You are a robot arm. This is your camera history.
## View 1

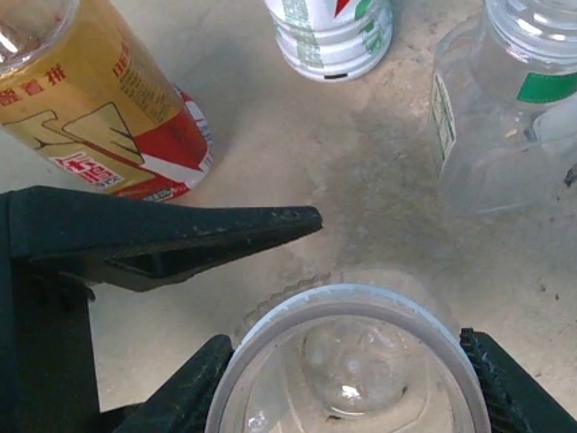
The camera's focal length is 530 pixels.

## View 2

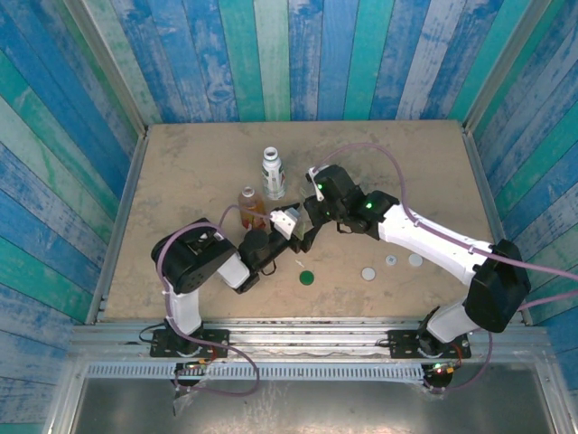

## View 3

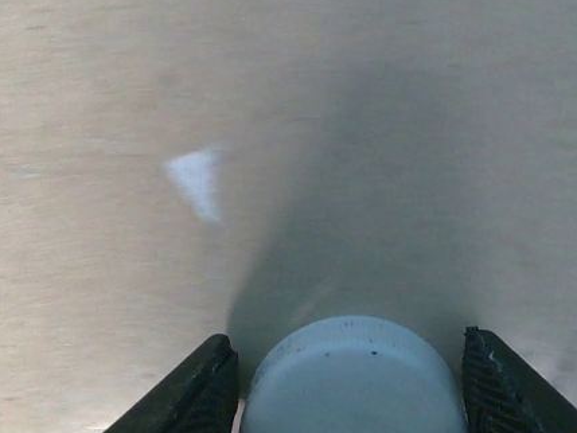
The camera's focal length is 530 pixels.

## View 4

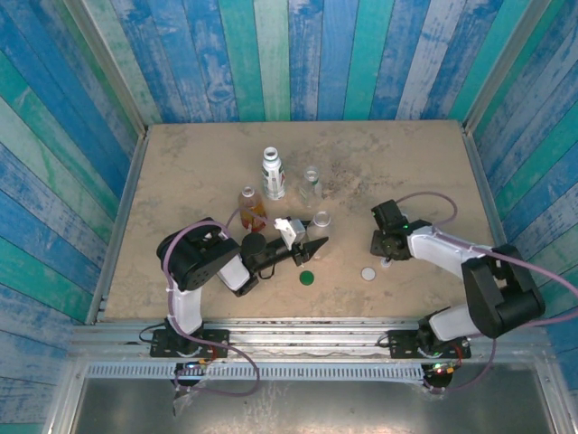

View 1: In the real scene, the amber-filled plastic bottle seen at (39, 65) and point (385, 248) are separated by 17.7 cm, point to point.
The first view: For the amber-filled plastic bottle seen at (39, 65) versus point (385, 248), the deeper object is point (385, 248).
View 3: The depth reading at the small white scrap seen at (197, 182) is 9.8 cm.
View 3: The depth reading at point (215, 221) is 9.8 cm.
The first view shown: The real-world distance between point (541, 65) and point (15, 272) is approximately 14.9 cm.
